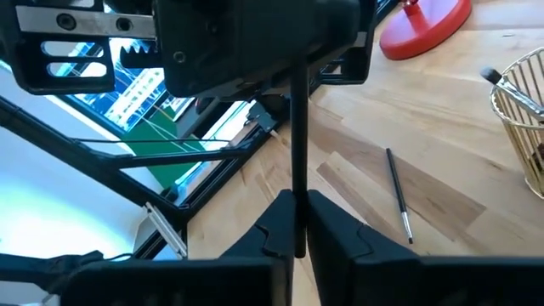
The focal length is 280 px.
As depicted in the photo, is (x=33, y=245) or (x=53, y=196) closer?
(x=33, y=245)

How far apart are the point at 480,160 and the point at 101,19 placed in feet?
1.083

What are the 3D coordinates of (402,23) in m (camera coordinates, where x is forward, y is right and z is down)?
(0.498, 0.228, -0.238)

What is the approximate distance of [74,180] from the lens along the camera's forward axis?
2.627 m

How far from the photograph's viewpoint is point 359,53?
18.2 centimetres

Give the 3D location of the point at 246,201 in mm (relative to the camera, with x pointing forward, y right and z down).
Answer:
(542, -62, 93)

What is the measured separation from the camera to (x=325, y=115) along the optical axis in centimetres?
53.7

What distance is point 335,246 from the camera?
6.9 cm

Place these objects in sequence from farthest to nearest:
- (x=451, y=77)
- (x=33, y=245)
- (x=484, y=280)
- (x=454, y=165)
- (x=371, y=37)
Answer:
(x=33, y=245) > (x=451, y=77) > (x=454, y=165) > (x=371, y=37) > (x=484, y=280)

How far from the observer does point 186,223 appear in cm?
66.0

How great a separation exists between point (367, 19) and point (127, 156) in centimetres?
54.2

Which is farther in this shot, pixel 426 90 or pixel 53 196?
pixel 53 196

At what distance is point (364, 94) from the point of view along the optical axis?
0.492 m

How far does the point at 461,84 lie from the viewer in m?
0.355

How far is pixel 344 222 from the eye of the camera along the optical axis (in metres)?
0.076

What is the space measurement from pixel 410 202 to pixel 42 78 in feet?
1.052

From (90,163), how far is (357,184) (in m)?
0.499
